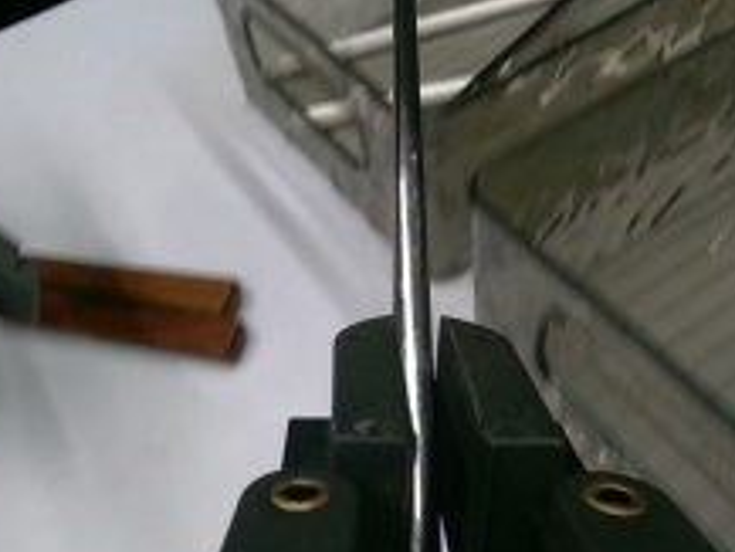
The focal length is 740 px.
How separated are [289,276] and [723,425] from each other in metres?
0.171

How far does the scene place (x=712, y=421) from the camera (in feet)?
0.471

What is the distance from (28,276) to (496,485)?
7.52 inches

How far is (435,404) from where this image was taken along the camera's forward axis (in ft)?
0.291

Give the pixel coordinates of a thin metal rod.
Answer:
[404,171]

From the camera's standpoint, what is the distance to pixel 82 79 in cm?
37.8

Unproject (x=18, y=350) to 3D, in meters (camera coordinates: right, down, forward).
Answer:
(-0.132, 0.028, 0.272)

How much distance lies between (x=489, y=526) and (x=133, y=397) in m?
0.205

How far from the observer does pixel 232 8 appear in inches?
11.44

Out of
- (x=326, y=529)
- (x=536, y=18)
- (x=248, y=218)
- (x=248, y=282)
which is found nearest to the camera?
(x=326, y=529)

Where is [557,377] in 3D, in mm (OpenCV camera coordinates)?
(51, 27, 198)

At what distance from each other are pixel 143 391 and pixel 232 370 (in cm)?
3.2

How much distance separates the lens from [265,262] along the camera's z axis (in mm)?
284

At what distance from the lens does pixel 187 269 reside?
0.288m

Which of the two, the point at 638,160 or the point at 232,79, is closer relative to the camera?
the point at 638,160

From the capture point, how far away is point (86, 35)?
0.404 m

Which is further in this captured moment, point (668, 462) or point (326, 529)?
point (668, 462)

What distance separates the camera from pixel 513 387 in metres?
0.081
